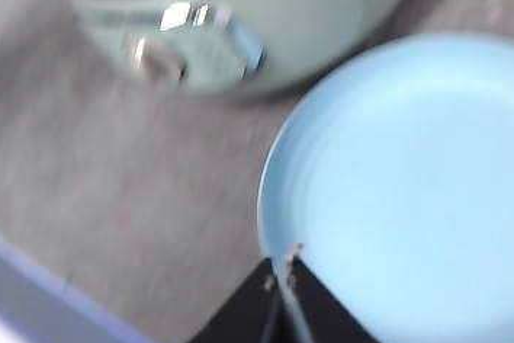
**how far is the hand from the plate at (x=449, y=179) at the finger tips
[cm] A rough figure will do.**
~26 cm

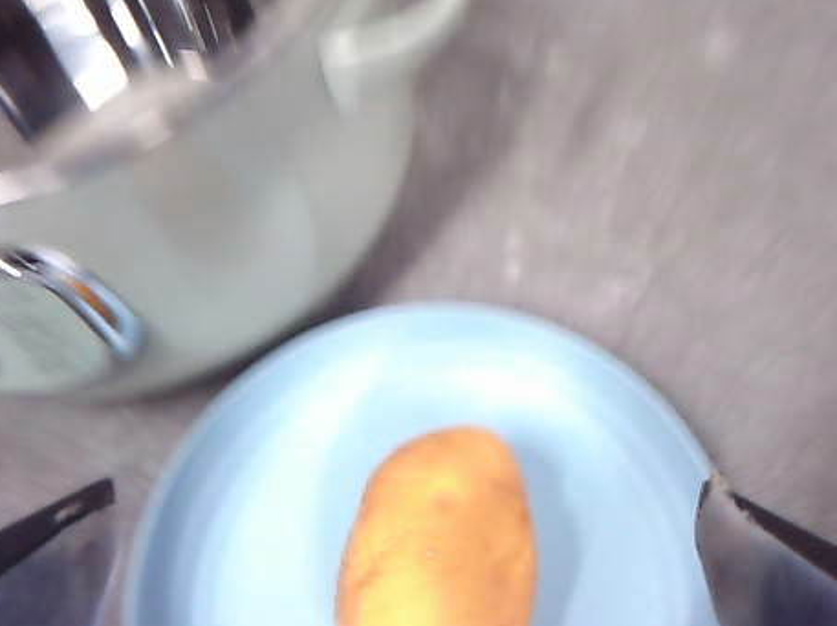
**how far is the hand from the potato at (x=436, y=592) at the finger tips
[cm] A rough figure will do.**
~11 cm

